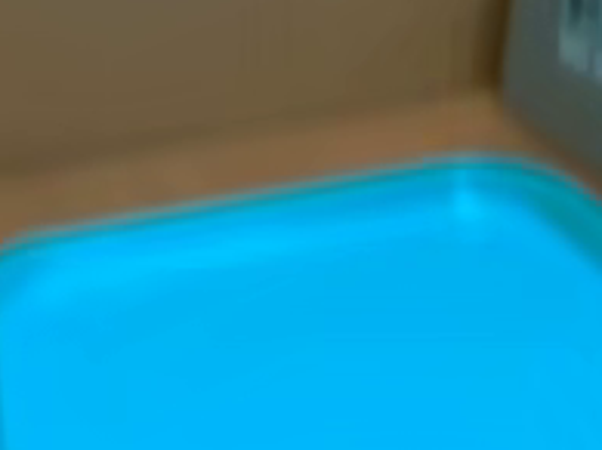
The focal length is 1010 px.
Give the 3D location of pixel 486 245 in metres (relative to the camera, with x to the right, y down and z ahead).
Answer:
(0.085, 0.010, 0.501)

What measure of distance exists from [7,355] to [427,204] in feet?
0.76

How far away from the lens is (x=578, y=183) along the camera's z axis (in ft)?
1.85

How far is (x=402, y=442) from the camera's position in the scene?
37.5cm

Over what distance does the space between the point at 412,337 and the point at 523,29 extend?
260 millimetres

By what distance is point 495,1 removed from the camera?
2.160 feet

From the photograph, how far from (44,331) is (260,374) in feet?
0.34

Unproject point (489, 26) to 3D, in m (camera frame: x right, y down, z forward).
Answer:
(0.115, -0.126, 0.665)

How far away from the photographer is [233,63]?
0.62 metres

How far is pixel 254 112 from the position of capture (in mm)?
642

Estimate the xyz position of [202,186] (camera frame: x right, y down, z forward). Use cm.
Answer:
(-5.9, -2.2, 57.9)

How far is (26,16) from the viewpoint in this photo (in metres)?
0.57

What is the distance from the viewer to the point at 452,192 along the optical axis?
0.54 meters

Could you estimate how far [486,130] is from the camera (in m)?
0.62

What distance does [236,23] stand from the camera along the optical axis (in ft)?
2.00
